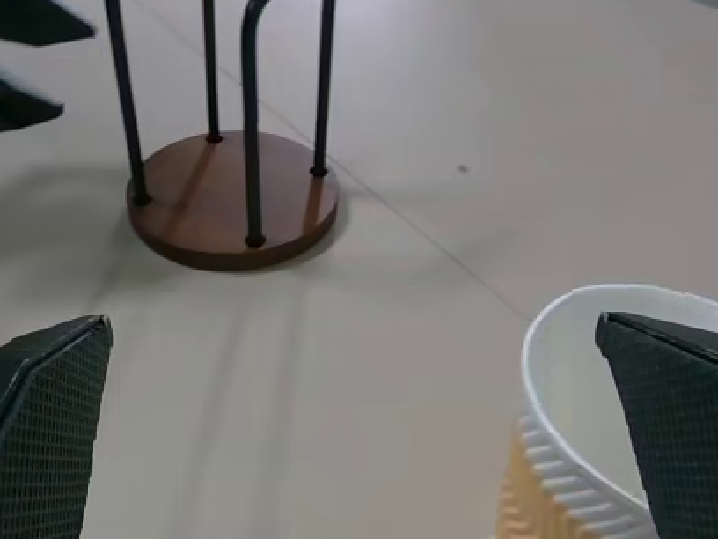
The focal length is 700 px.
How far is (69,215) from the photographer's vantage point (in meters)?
0.33

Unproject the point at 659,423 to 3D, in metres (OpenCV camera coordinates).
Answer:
(0.038, 0.020, 0.093)

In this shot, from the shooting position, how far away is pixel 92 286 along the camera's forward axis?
295 mm

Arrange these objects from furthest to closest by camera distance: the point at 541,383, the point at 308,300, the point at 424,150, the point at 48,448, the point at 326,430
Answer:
the point at 424,150
the point at 308,300
the point at 326,430
the point at 541,383
the point at 48,448

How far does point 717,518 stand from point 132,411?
0.685 feet

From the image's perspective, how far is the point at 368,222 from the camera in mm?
345

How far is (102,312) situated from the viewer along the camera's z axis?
0.932ft

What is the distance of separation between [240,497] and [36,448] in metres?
0.17

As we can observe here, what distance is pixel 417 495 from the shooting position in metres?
0.24

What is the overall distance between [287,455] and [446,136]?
0.23 m

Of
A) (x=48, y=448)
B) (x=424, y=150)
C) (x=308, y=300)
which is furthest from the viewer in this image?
(x=424, y=150)

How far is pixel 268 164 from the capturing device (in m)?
0.36

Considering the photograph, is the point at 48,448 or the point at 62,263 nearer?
the point at 48,448

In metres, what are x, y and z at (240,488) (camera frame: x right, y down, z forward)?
(-0.040, 0.073, 0.230)

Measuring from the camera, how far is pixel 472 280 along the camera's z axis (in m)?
0.32

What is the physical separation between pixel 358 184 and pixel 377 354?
119mm

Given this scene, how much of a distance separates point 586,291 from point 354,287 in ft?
0.43

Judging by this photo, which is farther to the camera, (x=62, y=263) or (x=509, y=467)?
(x=62, y=263)

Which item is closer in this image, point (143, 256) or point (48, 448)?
point (48, 448)

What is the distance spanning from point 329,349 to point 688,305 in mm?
133

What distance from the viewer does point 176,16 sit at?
1.671 ft

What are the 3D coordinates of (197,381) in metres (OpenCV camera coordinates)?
(-0.062, 0.043, 0.262)

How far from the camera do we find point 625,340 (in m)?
0.10
